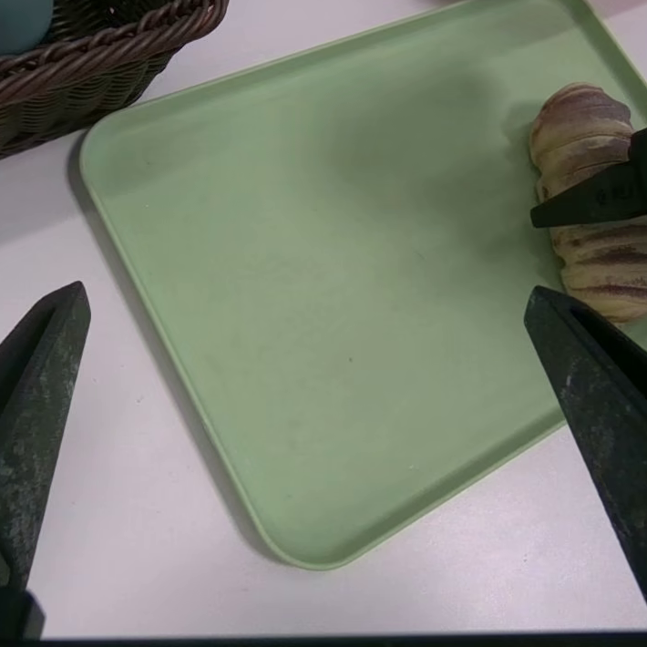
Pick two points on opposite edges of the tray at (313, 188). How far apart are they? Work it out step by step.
True size: about 27.1 cm
Edges: (325, 46), (523, 448)
Size in the image = sqrt((523 - 325)^2 + (448 - 46)^2) = 448 px
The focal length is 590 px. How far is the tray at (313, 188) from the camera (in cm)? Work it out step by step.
Depth = focal length * true size / size in the image = 590 * 27.1 / 448 = 35.7 cm
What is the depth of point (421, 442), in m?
0.314
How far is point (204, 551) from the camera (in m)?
0.282
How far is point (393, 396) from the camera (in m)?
0.318
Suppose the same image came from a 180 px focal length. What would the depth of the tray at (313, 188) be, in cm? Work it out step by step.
Depth = focal length * true size / size in the image = 180 * 27.1 / 448 = 10.9 cm
